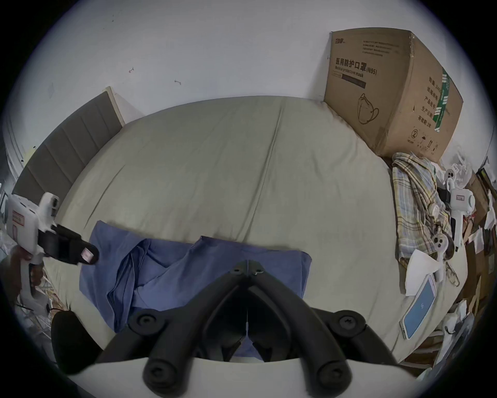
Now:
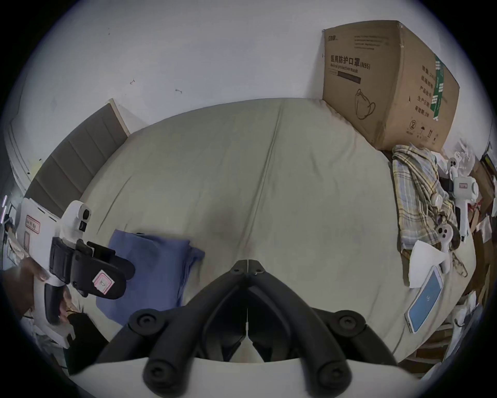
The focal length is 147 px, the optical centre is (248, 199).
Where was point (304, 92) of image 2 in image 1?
[305, 92]
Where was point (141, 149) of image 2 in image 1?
[136, 139]
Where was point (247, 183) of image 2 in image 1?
[245, 180]
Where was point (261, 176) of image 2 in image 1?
[261, 174]
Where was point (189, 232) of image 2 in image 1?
[182, 229]
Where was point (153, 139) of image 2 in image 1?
[149, 129]
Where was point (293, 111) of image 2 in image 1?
[294, 111]
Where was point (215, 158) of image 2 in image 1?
[213, 152]
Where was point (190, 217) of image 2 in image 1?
[183, 213]
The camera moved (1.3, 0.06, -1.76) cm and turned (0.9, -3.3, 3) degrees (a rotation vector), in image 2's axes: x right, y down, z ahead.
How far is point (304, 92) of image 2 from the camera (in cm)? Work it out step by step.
Same point in image 1: (305, 92)
Lens distortion: too large to triangulate
Depth ≈ 72.7 cm
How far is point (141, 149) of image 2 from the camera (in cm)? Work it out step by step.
Same point in image 1: (136, 139)
Lens distortion: too large to triangulate
Depth ≈ 58.0 cm
